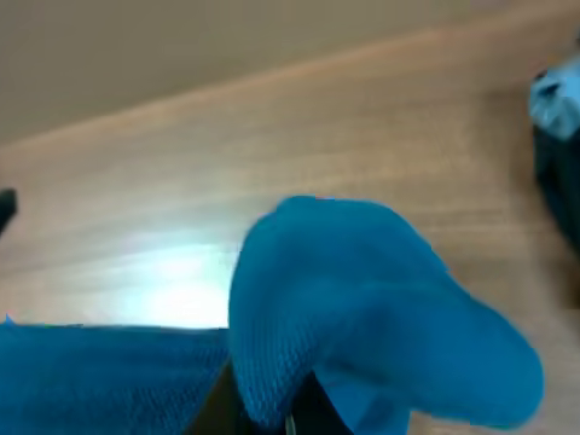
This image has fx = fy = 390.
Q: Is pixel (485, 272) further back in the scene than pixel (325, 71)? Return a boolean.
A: false
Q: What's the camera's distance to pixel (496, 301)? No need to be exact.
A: 336 mm
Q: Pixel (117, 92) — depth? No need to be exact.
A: 555 mm
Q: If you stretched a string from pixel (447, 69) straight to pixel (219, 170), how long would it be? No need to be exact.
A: 283 mm
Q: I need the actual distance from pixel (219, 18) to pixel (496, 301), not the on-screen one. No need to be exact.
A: 397 mm
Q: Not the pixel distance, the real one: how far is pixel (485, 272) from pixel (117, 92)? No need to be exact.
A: 521 mm
